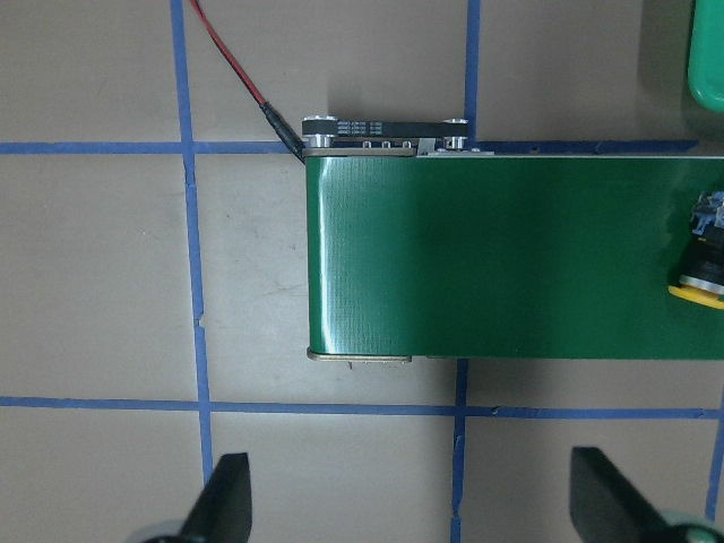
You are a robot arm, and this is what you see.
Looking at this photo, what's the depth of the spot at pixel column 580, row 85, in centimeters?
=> approx. 42.1 cm
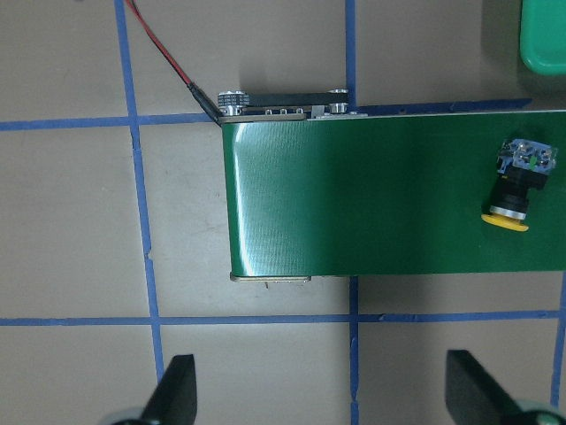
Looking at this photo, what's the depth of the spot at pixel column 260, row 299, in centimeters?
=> approx. 48.6 cm
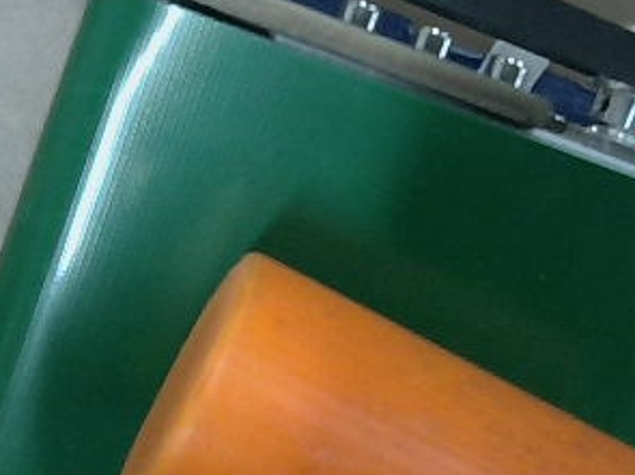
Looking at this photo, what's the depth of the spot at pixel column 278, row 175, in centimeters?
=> approx. 16.8 cm
